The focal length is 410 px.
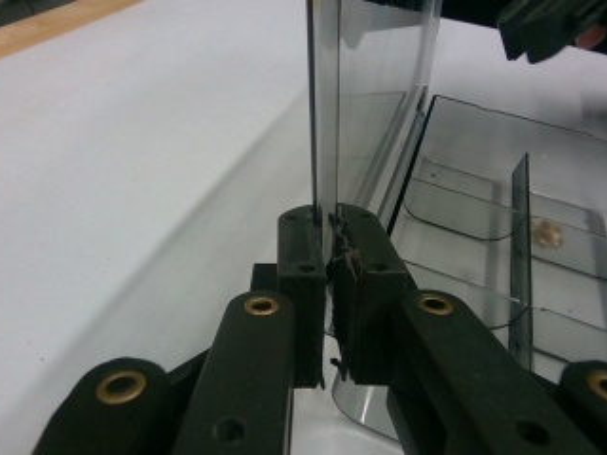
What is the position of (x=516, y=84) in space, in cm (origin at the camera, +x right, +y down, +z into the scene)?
(19.0, -12.8, 37.4)

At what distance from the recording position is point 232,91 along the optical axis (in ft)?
1.019

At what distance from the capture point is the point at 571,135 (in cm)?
23.3

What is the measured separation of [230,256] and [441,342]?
0.475ft

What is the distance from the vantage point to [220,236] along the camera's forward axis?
20.6 cm

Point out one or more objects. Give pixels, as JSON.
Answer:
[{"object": "lid", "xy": [374, 86]}]

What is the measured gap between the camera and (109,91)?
0.291m

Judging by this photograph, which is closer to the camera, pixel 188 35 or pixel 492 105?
pixel 492 105

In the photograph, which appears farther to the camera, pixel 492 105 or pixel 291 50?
pixel 291 50

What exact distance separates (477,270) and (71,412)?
0.641 ft

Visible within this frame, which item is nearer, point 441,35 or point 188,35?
point 188,35

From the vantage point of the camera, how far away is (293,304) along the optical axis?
0.079 m

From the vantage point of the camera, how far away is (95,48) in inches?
13.30

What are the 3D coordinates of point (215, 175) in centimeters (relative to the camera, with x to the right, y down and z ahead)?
(-5.2, -3.0, 23.9)

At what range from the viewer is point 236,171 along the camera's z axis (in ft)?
0.800

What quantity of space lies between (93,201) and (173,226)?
4.7 cm

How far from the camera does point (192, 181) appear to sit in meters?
0.233

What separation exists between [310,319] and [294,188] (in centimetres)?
16.4
